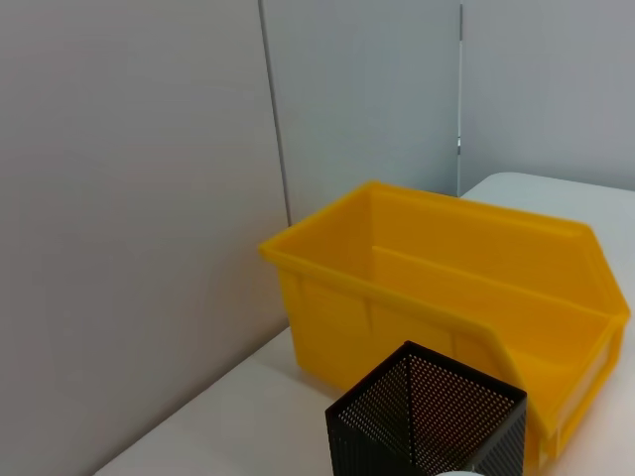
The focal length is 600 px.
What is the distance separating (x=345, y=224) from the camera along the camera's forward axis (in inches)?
19.90

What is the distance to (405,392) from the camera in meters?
0.35

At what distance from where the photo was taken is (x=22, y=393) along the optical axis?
14.63 inches

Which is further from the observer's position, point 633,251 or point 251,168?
point 633,251

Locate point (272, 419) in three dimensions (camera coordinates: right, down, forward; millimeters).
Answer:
(-29, 135, 454)

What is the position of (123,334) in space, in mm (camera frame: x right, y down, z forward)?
(-130, 66, 423)

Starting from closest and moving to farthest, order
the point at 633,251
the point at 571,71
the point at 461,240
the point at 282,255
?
the point at 282,255 < the point at 461,240 < the point at 633,251 < the point at 571,71

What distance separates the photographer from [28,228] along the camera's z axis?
1.153ft

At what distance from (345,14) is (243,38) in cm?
14.8

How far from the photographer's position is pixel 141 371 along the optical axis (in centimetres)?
44.2

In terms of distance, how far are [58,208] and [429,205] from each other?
0.906 ft

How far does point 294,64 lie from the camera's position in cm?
50.9

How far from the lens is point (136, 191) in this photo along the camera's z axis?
405 millimetres

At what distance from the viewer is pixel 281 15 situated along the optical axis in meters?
0.48

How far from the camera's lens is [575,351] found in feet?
1.47

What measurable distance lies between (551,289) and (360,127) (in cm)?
26.5

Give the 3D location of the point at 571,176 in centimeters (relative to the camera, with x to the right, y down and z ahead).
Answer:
(34.1, -8.5, 79.9)

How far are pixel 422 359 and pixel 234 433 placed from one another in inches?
6.98

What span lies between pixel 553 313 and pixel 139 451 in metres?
0.32

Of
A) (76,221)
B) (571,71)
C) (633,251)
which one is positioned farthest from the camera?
(571,71)

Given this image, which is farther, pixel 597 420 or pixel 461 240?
pixel 461 240

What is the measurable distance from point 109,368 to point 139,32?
0.23 meters
